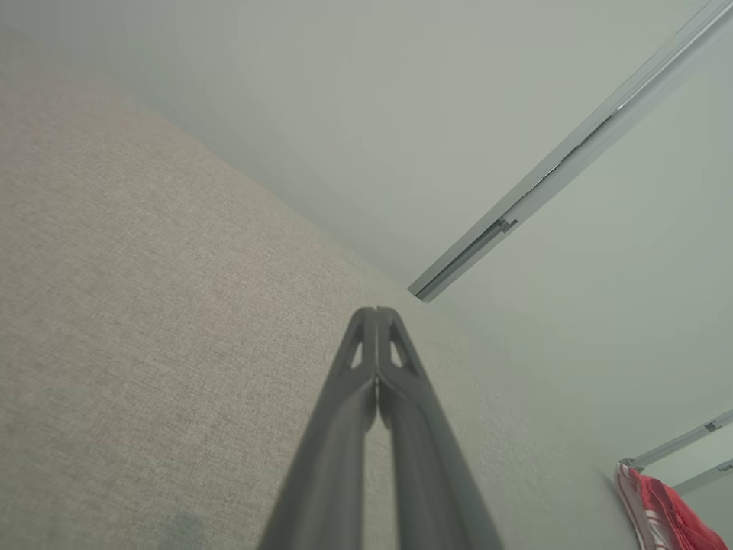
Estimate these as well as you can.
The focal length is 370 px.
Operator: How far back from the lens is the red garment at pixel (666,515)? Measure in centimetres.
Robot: 41.0 cm
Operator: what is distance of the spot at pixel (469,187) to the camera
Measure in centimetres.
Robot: 70.2 cm
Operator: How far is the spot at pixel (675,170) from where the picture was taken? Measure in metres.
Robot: 0.670 m
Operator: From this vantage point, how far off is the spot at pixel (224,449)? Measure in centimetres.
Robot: 18.2 cm
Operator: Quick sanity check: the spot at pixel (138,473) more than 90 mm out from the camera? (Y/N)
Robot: Y
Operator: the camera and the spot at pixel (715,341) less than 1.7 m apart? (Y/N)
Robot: Y
